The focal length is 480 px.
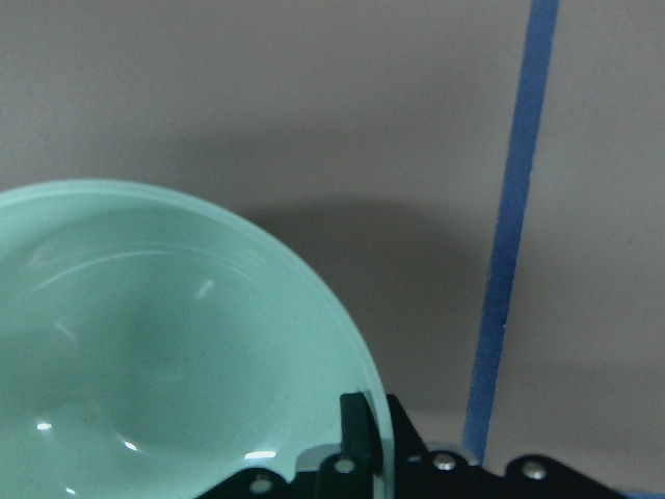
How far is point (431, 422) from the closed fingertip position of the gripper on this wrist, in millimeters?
50

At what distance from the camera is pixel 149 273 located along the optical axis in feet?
0.601

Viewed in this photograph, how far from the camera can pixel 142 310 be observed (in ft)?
0.618

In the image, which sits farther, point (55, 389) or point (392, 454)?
point (55, 389)

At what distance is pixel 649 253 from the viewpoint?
0.186m

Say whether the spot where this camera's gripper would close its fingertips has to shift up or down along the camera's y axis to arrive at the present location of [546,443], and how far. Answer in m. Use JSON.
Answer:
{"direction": "down", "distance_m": 0.022}

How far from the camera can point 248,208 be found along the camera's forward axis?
190 millimetres

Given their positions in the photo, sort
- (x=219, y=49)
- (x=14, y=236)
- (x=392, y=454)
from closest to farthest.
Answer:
1. (x=392, y=454)
2. (x=14, y=236)
3. (x=219, y=49)

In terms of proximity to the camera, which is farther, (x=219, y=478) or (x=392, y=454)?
(x=219, y=478)

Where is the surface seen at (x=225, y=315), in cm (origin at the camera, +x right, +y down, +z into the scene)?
(-4.3, 2.5, 18.9)

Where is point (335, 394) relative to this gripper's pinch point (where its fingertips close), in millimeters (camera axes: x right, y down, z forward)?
(-13, -5, 15)

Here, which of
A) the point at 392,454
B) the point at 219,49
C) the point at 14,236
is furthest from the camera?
the point at 219,49

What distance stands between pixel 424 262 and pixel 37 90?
16.4 cm

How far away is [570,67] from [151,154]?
16.2cm

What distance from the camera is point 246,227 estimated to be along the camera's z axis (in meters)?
0.178

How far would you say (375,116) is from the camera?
7.17 inches

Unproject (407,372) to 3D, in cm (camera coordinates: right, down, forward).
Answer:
(3.0, 5.0, 19.7)

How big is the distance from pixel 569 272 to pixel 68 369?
0.654ft

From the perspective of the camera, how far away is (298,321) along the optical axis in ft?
0.602

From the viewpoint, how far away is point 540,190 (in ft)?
0.603

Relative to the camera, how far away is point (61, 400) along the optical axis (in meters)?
0.188

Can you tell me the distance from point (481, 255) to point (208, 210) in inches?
4.14

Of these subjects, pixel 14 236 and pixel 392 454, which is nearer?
pixel 392 454

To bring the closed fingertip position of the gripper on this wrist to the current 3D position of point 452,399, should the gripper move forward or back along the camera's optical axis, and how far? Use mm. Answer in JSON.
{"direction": "forward", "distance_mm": 38}

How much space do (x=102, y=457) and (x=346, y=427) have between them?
113 millimetres

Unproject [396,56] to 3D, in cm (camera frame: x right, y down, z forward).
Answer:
(2.3, -7.2, 17.9)

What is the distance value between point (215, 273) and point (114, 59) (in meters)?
0.090
